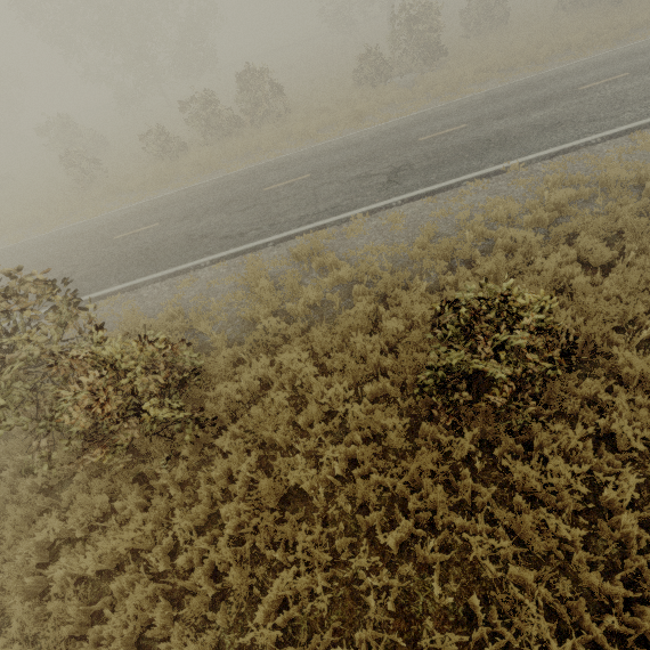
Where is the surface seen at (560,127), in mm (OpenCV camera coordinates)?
(7198, -6047, 11489)

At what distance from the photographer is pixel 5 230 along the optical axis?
18522mm

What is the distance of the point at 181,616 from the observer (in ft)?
14.8

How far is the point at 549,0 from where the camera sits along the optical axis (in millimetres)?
27247

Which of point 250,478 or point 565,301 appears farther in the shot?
point 565,301

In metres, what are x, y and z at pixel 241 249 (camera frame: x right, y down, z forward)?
(-2.47, -2.21, 10.70)

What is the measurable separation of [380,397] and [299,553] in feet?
9.20

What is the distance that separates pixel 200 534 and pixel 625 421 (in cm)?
591

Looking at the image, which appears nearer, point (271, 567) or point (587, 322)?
point (271, 567)

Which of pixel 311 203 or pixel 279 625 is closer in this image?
pixel 279 625

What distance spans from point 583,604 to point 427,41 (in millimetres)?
25524

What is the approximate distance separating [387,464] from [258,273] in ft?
17.7

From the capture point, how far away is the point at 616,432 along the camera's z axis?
4689mm

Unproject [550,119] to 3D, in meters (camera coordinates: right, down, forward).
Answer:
(7.21, -6.59, 12.03)

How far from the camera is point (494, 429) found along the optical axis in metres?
5.14

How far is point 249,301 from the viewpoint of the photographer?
8.93m

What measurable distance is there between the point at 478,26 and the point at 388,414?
29.3 meters

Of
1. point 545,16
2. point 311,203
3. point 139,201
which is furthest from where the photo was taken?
point 545,16

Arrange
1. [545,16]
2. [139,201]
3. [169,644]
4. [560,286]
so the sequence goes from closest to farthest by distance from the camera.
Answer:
[169,644] < [560,286] < [139,201] < [545,16]

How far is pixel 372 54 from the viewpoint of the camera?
66.6 ft

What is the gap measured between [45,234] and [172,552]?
1677 cm

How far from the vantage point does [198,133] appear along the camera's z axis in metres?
22.1
